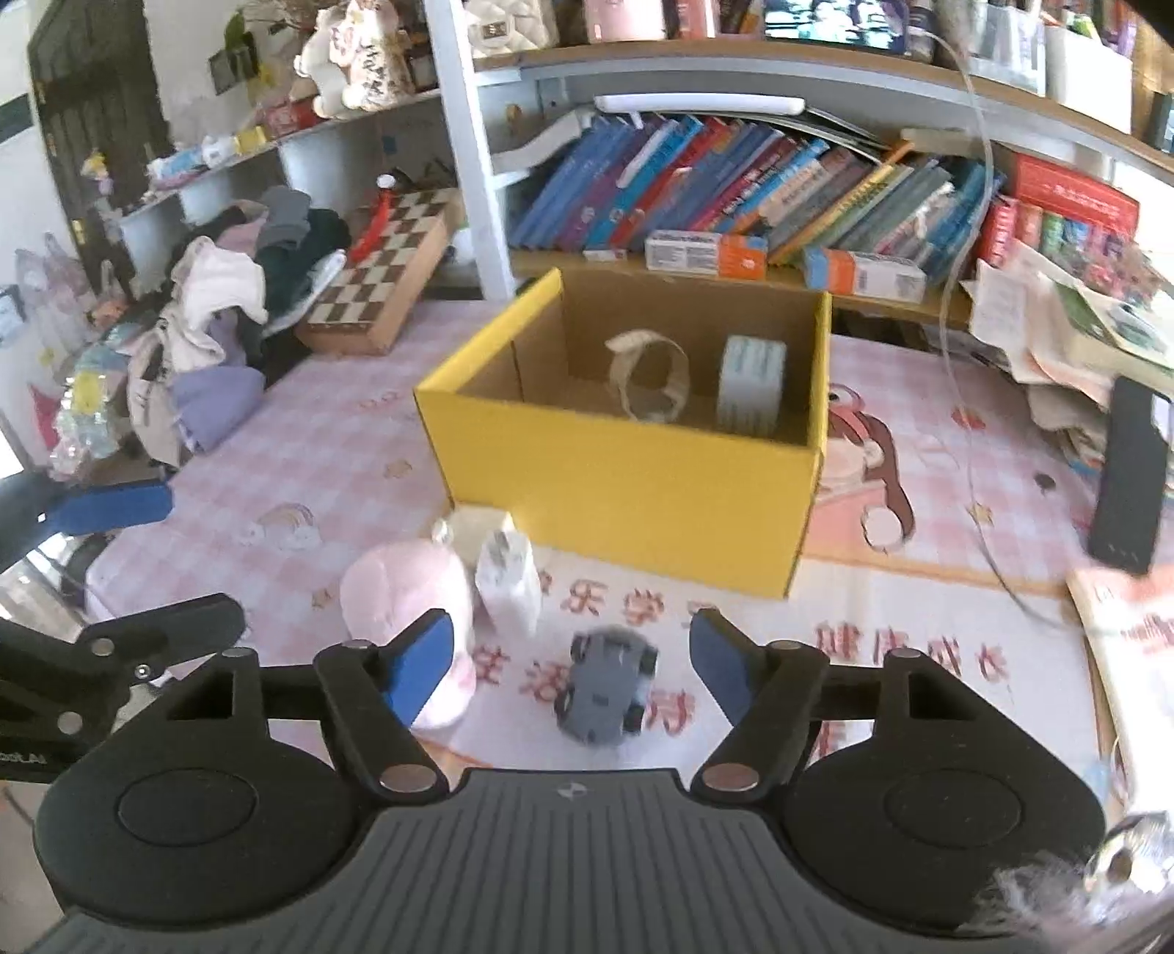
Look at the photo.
(1) Which of the grey toy car or the tape roll would a ball rolled straight from the camera at constant speed hit first, if aimed at each in turn? Format: JSON
Solution: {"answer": "the grey toy car"}
(2) Suppose the image is mirrored top-to-bottom; is the grey toy car then positioned higher in it than the watch? Format: JSON
Solution: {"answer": "yes"}
